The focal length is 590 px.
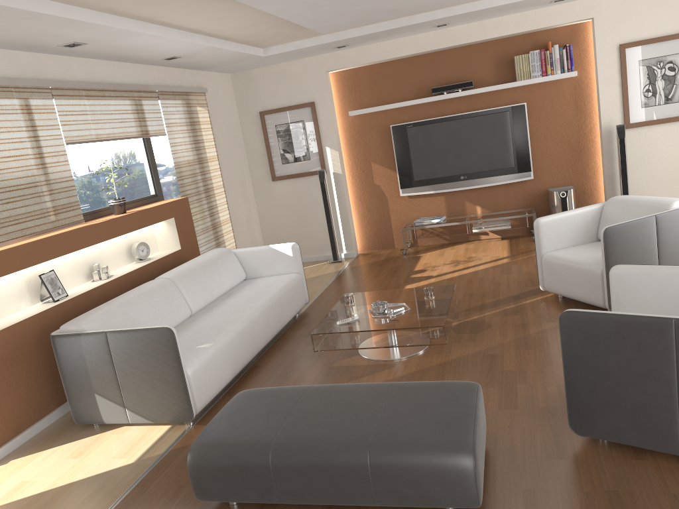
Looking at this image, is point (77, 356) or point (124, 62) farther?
point (124, 62)

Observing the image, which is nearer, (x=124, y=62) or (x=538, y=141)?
(x=124, y=62)

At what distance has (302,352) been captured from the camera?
4.49 metres

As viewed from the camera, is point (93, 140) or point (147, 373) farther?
point (93, 140)

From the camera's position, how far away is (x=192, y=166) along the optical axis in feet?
20.5

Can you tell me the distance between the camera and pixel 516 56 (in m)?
6.72

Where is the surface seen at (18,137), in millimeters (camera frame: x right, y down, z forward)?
(-2221, -811, 4074)

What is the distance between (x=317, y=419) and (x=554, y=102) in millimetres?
5415

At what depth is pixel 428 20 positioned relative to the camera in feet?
19.3

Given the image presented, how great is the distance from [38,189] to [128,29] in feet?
4.27

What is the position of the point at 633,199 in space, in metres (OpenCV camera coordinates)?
(2.29, -0.43, 4.58)

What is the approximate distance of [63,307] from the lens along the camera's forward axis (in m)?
4.21

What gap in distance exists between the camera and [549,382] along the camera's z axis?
3.37 m

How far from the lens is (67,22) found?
11.9 feet

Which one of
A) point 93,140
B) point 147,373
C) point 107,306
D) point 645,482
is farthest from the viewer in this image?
point 93,140

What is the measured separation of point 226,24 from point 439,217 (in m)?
3.48

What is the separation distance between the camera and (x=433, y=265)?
6.44 meters

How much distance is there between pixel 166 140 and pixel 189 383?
3572mm

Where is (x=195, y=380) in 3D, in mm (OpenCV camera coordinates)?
(-869, 765, 3560)

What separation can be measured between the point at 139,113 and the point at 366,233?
331 centimetres

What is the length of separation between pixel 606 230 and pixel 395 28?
3.18 meters

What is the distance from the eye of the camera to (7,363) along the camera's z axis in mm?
3705

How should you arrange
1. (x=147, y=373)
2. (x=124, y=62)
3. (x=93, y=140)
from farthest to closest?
(x=124, y=62)
(x=93, y=140)
(x=147, y=373)
